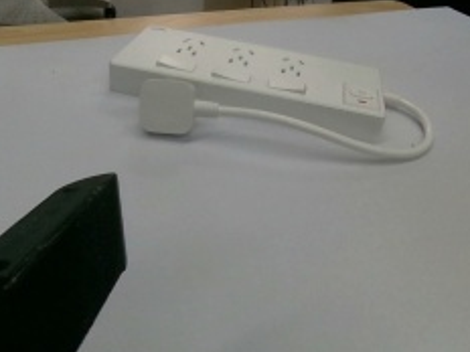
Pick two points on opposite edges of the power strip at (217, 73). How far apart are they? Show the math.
Physical span ≈ 21.0 cm
Opposite edges: (118, 54), (384, 107)
Span in pixels = √((384 − 118)² + (107 − 54)²) = 271 px
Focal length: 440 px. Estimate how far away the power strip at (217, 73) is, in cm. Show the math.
Distance = focal length × physical span / span in pixels = 440 × 21.0 / 271 = 34.1 cm
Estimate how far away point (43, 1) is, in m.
1.790
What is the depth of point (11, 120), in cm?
30.0
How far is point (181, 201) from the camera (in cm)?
26.0
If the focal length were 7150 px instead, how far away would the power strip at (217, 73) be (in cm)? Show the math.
Distance = focal length × physical span / span in pixels = 7150 × 21.0 / 271 = 554.1 cm
